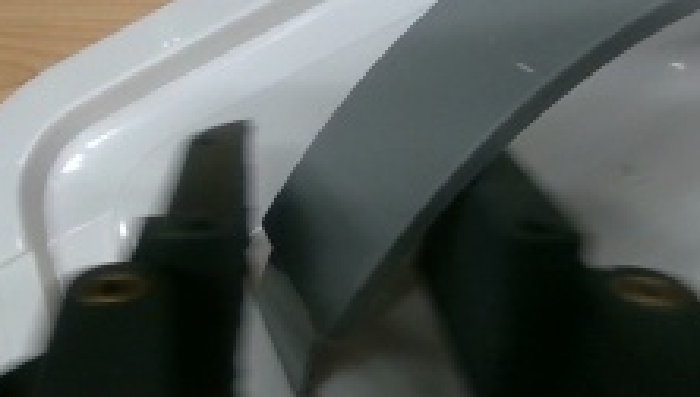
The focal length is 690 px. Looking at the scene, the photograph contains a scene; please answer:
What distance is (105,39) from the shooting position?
15.5 centimetres

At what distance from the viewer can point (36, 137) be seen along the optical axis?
0.137m

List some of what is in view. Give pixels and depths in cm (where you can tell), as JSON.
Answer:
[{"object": "tray", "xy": [124, 70], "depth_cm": 14.3}, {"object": "curved grey strip", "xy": [531, 42]}]

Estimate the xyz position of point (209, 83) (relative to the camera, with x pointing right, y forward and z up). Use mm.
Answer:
(-30, 143, 25)

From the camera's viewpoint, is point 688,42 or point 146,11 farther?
point 146,11

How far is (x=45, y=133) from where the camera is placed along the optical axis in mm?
138

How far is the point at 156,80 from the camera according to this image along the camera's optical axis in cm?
14.5

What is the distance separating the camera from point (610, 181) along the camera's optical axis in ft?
0.332

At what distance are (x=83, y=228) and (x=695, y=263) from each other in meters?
0.099

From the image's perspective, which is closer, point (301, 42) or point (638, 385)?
point (638, 385)

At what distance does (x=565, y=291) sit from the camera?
0.248 feet

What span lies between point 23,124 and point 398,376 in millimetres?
99

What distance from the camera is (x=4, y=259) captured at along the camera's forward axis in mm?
122

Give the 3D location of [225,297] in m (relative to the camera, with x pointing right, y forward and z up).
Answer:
(-0.014, 0.078, -0.011)

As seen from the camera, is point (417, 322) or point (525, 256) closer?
point (525, 256)

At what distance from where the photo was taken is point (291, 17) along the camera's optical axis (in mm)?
150

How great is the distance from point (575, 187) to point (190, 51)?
0.277 feet

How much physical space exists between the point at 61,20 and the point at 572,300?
149mm
